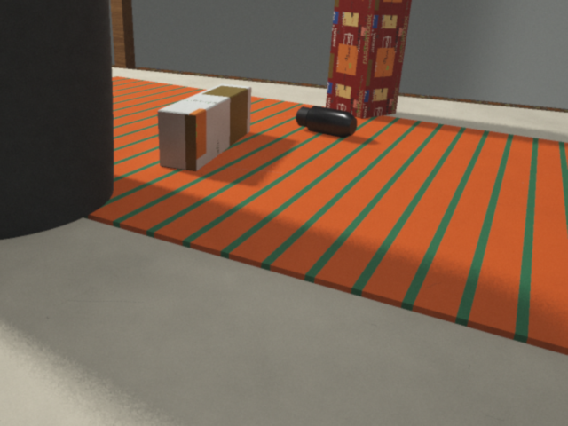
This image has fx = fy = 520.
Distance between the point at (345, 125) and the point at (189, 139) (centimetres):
14.6 cm
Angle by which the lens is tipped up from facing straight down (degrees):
67 degrees
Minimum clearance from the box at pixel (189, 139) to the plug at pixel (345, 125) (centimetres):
4.1 cm
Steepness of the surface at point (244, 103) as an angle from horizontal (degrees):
90 degrees
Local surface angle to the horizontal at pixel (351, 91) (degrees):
90 degrees
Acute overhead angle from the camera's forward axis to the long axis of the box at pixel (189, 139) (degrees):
13 degrees
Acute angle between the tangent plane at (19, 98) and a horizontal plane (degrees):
88 degrees
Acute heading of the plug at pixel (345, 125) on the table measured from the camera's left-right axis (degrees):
33 degrees
